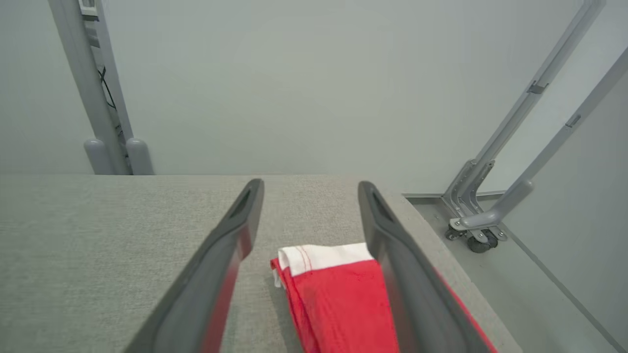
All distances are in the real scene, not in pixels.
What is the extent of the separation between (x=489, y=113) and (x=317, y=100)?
0.504 m

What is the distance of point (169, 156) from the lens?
1.832ft

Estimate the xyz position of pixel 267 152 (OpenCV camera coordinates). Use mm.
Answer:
(-112, -56, 602)

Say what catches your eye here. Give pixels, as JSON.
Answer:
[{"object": "garment", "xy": [338, 289]}]

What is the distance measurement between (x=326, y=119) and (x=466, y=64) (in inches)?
14.04

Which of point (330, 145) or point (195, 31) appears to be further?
point (330, 145)

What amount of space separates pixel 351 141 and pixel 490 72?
1.268 feet

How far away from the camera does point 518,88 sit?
63.2 centimetres

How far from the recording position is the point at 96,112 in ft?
1.510

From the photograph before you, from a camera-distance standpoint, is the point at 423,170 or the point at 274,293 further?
the point at 423,170

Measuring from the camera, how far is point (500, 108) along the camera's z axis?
2.168ft

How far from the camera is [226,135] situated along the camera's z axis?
0.553 meters

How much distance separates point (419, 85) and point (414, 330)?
619 mm

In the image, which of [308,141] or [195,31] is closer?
[195,31]

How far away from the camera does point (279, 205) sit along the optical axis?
0.294 m

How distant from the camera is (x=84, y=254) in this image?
195mm

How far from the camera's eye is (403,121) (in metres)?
0.628

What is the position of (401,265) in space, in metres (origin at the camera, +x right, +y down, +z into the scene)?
(0.026, 0.026, 0.069)
